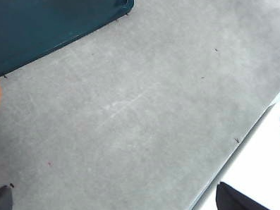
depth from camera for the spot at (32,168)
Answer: About 12.6 inches.
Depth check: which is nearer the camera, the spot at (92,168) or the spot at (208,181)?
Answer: The spot at (92,168).
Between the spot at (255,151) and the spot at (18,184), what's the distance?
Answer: Estimated: 13.4 inches.
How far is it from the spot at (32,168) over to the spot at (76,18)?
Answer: Somewhere around 8.4 inches.
